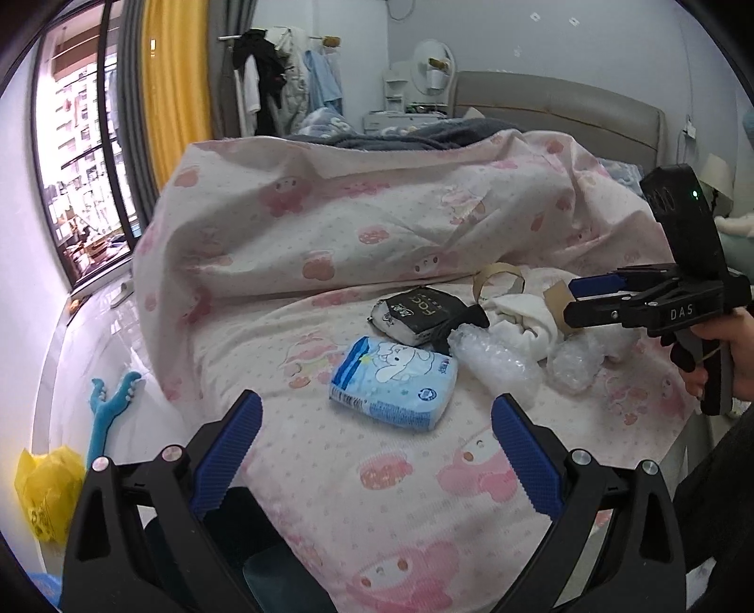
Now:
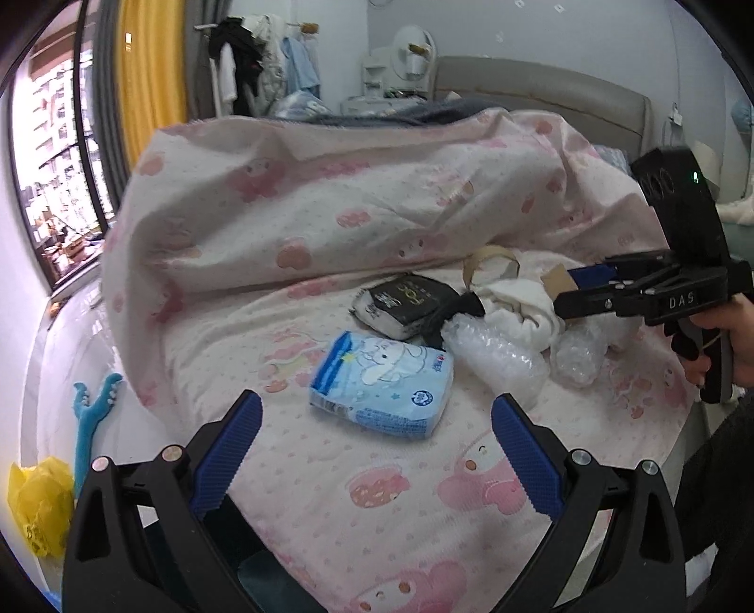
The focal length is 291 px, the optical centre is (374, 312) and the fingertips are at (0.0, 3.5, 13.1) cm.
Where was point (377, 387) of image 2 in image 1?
[389, 384]
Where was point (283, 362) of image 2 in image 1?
[307, 362]
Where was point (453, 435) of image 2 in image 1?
[453, 430]
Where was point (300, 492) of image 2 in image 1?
[316, 475]
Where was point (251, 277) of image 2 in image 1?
[279, 285]
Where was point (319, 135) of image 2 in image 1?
[343, 157]
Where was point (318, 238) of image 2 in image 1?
[341, 253]
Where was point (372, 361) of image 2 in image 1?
[386, 363]
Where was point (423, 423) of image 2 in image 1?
[427, 415]
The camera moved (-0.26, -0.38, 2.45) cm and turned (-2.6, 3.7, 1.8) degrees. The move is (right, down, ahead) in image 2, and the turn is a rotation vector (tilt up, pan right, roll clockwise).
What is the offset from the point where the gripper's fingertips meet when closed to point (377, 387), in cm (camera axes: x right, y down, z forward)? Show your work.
In image 1: (389, 384)
Lens distortion: small
Without the rotation = (389, 384) rotated by (2.6, -3.7, -1.8) degrees = (372, 370)
Disparity in y = 370 − 387 = -17 px
Pixels from centre = 370 − 312 = 58 px
Depth = (focal length × move down − pixels from centre × move ahead) ÷ disparity = (291 × (-0.38) − 58 × 2.45) ÷ (-17) = (-110.58 − 142.1) ÷ (-17) = -252.68 ÷ (-17) = 14.9 cm
Right of the camera = (x − centre x) × depth ÷ focal length = (377 − 374) × 14.9 ÷ 291 = 0.2 cm
Down from the camera = (y − centre y) × depth ÷ focal length = (387 − 312) × 14.9 ÷ 291 = 3.8 cm
From the fingertips = (right, down, depth) − fingertips = (0.2, 3.8, 14.9) − (0.0, 3.5, 13.1) = (0.2, 0.3, 1.8) cm
Between the fingers? no
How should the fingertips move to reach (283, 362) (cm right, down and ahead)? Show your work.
In image 1: (307, 362)
Lens distortion: too large to triangulate
Depth ≈ 18.9 cm
Right of the camera ≈ -6.2 cm
Down from the camera ≈ 3.4 cm
From the fingertips = (right, down, depth) − fingertips = (-6.2, 3.4, 18.9) − (0.0, 3.5, 13.1) = (-6.2, -0.1, 5.8) cm
Between the fingers? no
